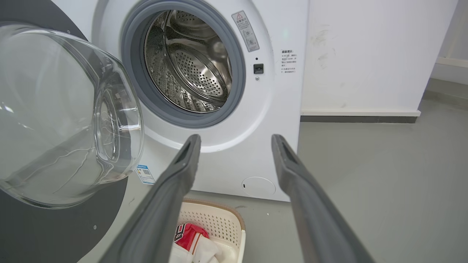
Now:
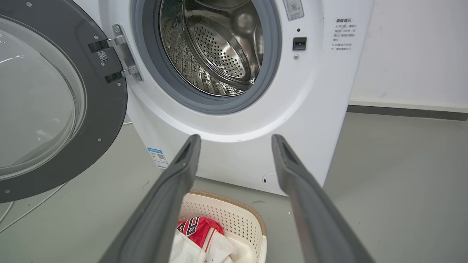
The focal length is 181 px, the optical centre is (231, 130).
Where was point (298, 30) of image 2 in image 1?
[256, 58]
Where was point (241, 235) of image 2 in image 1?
[225, 237]
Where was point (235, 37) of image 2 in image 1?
[212, 61]
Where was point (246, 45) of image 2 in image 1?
[222, 68]
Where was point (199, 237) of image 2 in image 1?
[185, 242]
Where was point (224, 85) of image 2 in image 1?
[204, 103]
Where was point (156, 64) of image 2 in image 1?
[142, 87]
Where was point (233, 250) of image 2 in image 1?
[218, 250]
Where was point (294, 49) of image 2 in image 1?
[255, 72]
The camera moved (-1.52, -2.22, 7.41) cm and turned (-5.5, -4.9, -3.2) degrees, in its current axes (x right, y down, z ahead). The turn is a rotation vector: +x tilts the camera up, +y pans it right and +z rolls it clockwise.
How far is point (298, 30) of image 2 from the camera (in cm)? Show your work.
Same point in image 1: (256, 58)
Lens distortion: small
Corrected for the turn = (256, 58) rotated by (5.5, 4.9, 3.2) degrees = (278, 38)
Shift in x = 278 - 298 = -20 px
Pixels from centre = 278 - 231 = 47 px
Depth = (focal length * move right - pixels from centre * move ahead) / shift = (181 * (-1.52) - 47 * 7.41) / (-20) = (-275.12 - 348.27) / (-20) = -623.39 / (-20) = 31.2 cm
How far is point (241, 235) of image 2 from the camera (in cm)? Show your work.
Same point in image 1: (225, 237)
Lens distortion: small
Corrected for the turn = (225, 237) rotated by (5.5, 4.9, 3.2) degrees = (235, 215)
Shift in y = 215 - 235 = -20 px
Pixels from centre = 215 - 130 = 85 px
Depth = (focal length * move down - pixels from centre * move ahead) / shift = (181 * (-2.22) - 85 * 7.41) / (-20) = (-401.82 - 629.85) / (-20) = -1031.67 / (-20) = 51.6 cm
